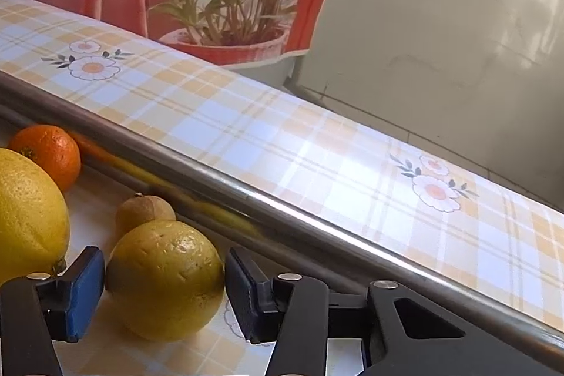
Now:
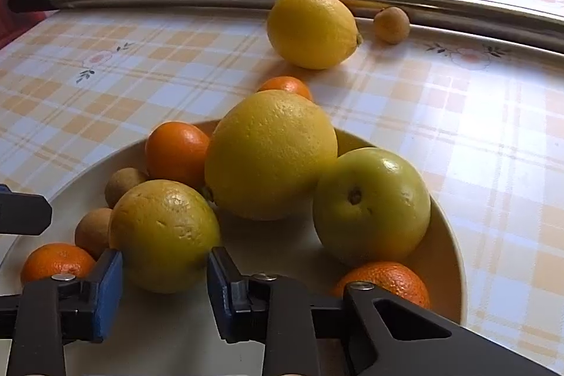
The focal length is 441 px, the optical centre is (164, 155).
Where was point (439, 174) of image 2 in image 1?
out of view
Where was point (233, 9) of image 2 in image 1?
out of view
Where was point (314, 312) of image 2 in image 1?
on the gripper
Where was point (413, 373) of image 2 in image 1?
on the gripper
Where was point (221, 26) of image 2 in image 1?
out of view
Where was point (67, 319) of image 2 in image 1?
on the gripper
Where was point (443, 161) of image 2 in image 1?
out of view
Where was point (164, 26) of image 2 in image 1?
out of view
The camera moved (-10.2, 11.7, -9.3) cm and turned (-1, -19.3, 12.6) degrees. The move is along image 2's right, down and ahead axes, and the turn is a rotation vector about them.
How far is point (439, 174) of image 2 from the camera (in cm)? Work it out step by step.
Match in image 1: out of view, so can't triangulate
Depth by eye ≈ 19.0 cm
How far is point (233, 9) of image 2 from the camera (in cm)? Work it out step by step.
Match in image 1: out of view, so can't triangulate
Depth by eye ≈ 40.1 cm
